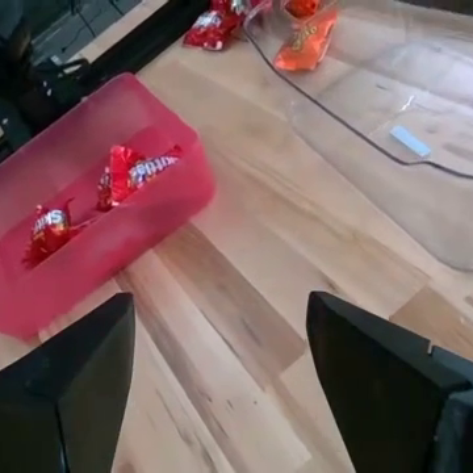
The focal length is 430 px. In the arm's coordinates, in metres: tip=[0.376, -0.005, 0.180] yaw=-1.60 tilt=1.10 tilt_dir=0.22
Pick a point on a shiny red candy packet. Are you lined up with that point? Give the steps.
Shiny red candy packet: pixel (51, 234)
Going straight down, the gripper lands at: (354, 458)
Offset right in the picture ≈ -0.232 m
Offset up in the picture ≈ 0.215 m
Picture right, in the arm's axes = (cos(yaw), sin(yaw)) = (cos(-1.60), sin(-1.60)) = (-0.029, -1.000)
Picture up, in the arm's axes = (-sin(yaw), cos(yaw)) = (1.000, -0.029)
Move = offset right × picture right + offset up × picture up = -0.232 × (-0.029, -1.000) + 0.215 × (1.000, -0.029) = (0.222, 0.226) m
New position = tip + move = (0.376, -0.005) + (0.222, 0.226) = (0.598, 0.221) m
Distance to move = √(0.222² + 0.226²) = 0.317 m
Lined up (within 0.02 m)? 0.317 ≥ 0.02, so no
